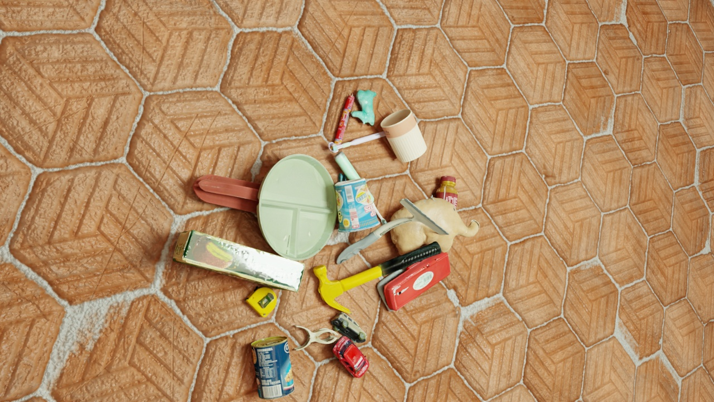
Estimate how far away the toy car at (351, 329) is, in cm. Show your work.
Edges: (334, 316), (365, 341)
Real size across the view ≈ 9.0 cm
Apparent size = √((365 - 334)² + (341 - 316)²) = 40 px
Focal length ≈ 510 px
Depth = focal length × real size / apparent size = 510 × 9.0 / 40 = 114.8 cm
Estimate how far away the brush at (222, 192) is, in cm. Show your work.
Edges: (193, 184), (258, 199)
Real size across the view ≈ 13.6 cm
Apparent size = √((258 - 193)² + (199 - 184)²) = 67 px
Depth = focal length × real size / apparent size = 510 × 13.6 / 67 = 103.5 cm
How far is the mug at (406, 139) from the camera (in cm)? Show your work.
Edges: (394, 112), (416, 159)
Real size across the view ≈ 12.8 cm
Apparent size = √((416 - 394)² + (159 - 112)²) = 52 px
Depth = focal length × real size / apparent size = 510 × 12.8 / 52 = 125.5 cm
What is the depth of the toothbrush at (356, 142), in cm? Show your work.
Edges: (328, 147), (385, 136)
Real size across the view ≈ 13.8 cm
Apparent size = √((385 - 328)² + (147 - 136)²) = 58 px
Depth = focal length × real size / apparent size = 510 × 13.8 / 58 = 121.3 cm
